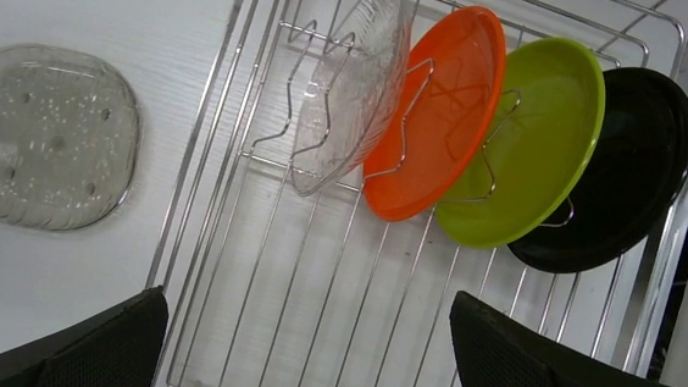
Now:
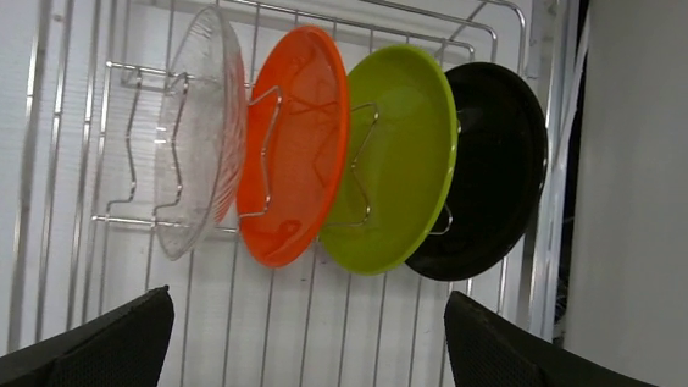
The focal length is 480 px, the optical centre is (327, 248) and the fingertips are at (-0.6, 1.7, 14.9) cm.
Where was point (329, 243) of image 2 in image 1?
[441, 218]
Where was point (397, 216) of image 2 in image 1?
[517, 199]
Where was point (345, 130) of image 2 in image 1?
[493, 104]
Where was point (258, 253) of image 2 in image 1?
[378, 208]
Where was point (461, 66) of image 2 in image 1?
[619, 69]
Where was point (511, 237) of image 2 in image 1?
[629, 240]
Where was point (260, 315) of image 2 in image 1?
[361, 279]
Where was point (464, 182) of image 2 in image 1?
[589, 185]
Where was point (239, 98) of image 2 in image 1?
[399, 60]
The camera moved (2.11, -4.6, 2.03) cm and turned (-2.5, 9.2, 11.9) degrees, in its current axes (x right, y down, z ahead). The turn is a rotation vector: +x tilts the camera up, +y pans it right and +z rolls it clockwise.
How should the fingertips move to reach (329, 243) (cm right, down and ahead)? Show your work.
In image 1: (441, 218)
Lens distortion: small
Without the rotation = (441, 218) rotated by (2.5, -9.2, -11.9) degrees = (352, 183)
Disparity in y = 183 - 243 = -60 px
Pixels from centre = 183 - 248 = -65 px
Depth = (focal length * move down - pixels from centre * move ahead) / disparity = (480 * (-4.6) - (-65) * 2.03) / (-60) = (-2208 - (-131.95)) / (-60) = -2076.05 / (-60) = 34.6 cm
Right of the camera = (x - centre x) * depth / focal length = (329 - 327) * 34.6 / 480 = 0.1 cm
Down from the camera = (y - centre y) * depth / focal length = (243 - 248) * 34.6 / 480 = -0.4 cm
Offset = (right, down, depth) - fingertips = (0.1, -0.4, 34.6) - (-0.6, 1.7, 14.9) = (0.7, -2.1, 19.7) cm
If I closed now, would that point be between the fingertips? no
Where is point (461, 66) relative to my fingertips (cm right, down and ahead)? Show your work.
In image 1: (619, 69)
Lens distortion: small
Without the rotation = (619, 69) rotated by (2.5, -9.2, -11.9) degrees = (485, 13)
Disparity in y = 13 - 66 = -53 px
Pixels from centre = 13 - 248 = -235 px
Depth = (focal length * move down - pixels from centre * move ahead) / disparity = (480 * (-4.6) - (-235) * 2.03) / (-53) = (-2208 - (-477.05)) / (-53) = -1730.95 / (-53) = 32.7 cm
Right of the camera: about 9.2 cm
Down from the camera: about -12.5 cm
Offset = (right, down, depth) - fingertips = (9.2, -12.5, 32.7) - (-0.6, 1.7, 14.9) = (9.8, -14.2, 17.8) cm
If I closed now, would that point be between the fingertips? no
